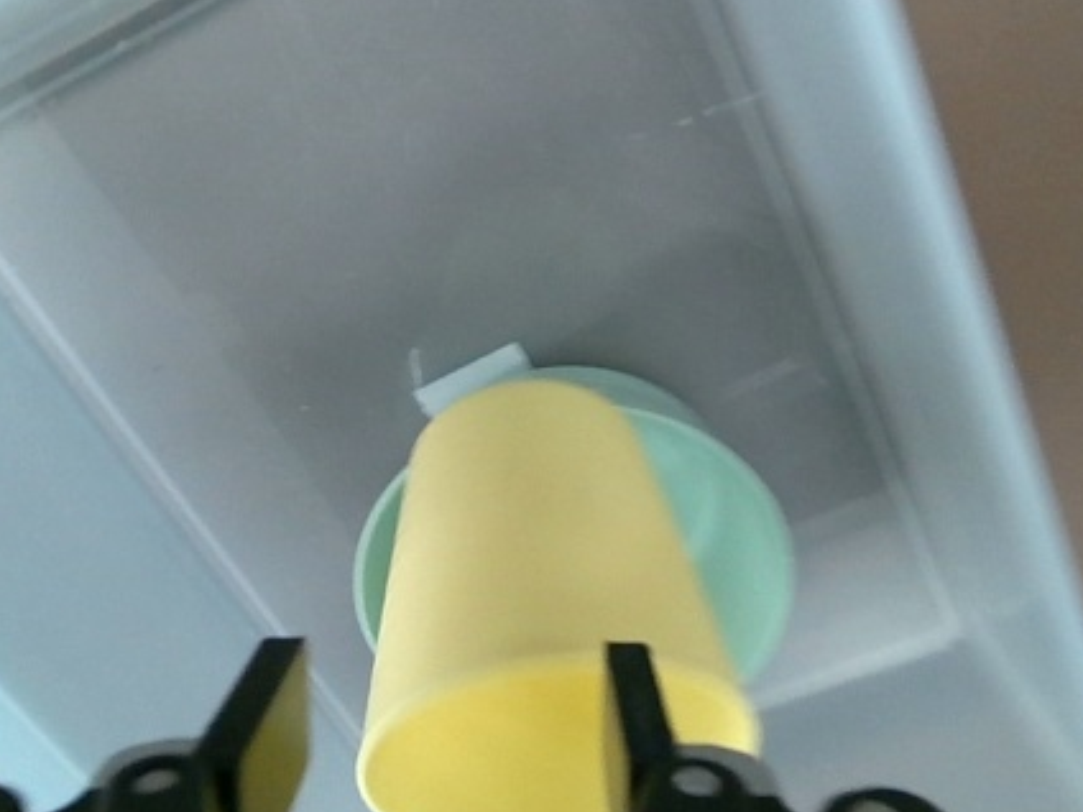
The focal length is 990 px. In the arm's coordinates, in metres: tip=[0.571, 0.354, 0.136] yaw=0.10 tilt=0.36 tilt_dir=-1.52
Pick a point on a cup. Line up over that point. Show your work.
Cup: at (519, 534)
Where the gripper would land: (488, 318)
Gap right in the picture ≈ 0.010 m
Gap up in the picture ≈ -0.009 m
Picture right, in the arm's axes = (cos(yaw), sin(yaw)) = (cos(0.10), sin(0.10)) = (0.995, 0.100)
Picture up, in the arm's axes = (-sin(yaw), cos(yaw)) = (-0.100, 0.995)
Move = gap right · picture right + gap up · picture up = 0.010 · (0.995, 0.100) + (-0.009) · (-0.100, 0.995) = (0.011, -0.008) m
New position = tip + move = (0.571, 0.354) + (0.011, -0.008) = (0.582, 0.346) m
Distance to move = √(0.011² + (-0.008)²) = 0.014 m
Lined up to begin with (within 0.02 m)? 0.014 < 0.02, so yes
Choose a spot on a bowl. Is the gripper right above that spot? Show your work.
Bowl: at (747, 522)
Where the gripper would land: (488, 318)
Gap right in the picture ≈ 0.076 m
Gap up in the picture ≈ -0.054 m
Picture right, in the arm's axes = (cos(yaw), sin(yaw)) = (cos(0.10), sin(0.10)) = (0.995, 0.100)
Picture up, in the arm's axes = (-sin(yaw), cos(yaw)) = (-0.100, 0.995)
Move = gap right · picture right + gap up · picture up = 0.076 · (0.995, 0.100) + (-0.054) · (-0.100, 0.995) = (0.081, -0.046) m
New position = tip + move = (0.571, 0.354) + (0.081, -0.046) = (0.652, 0.308) m
Distance to move = √(0.081² + (-0.046)²) = 0.093 m
Lined up (within 0.02 m)? 0.093 ≥ 0.02, so no
